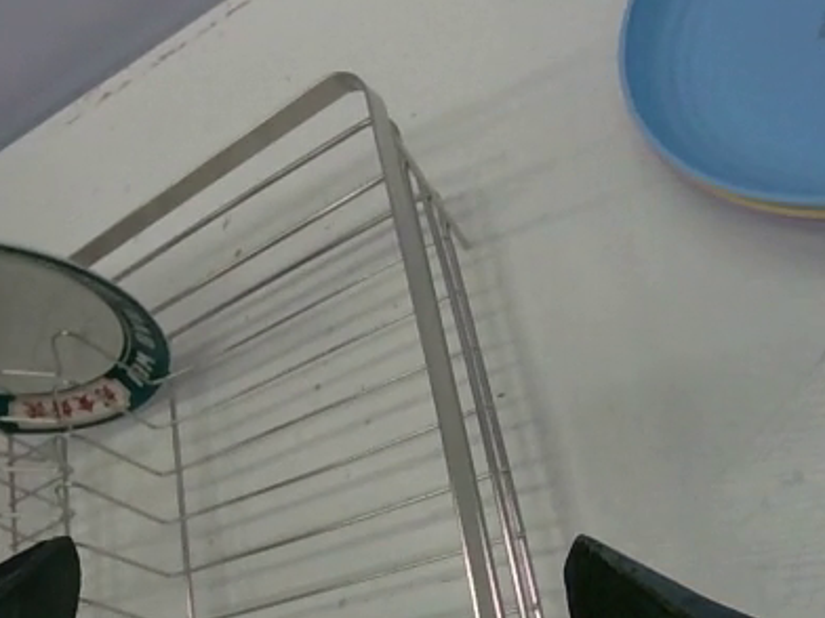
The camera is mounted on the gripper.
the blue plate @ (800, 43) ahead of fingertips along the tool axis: 245mm
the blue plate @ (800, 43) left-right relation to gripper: right
